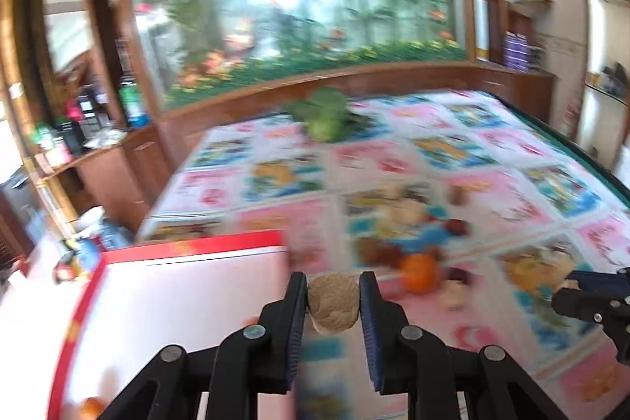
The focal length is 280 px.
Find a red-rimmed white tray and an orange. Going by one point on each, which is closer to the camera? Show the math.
Red-rimmed white tray: pixel (188, 293), depth ≈ 25.3 cm
Orange: pixel (419, 271), depth ≈ 22.0 cm
Depths: 22.0 < 25.3
Closer: orange
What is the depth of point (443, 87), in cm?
127.4
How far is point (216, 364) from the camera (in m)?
0.063
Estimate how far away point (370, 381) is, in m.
0.176
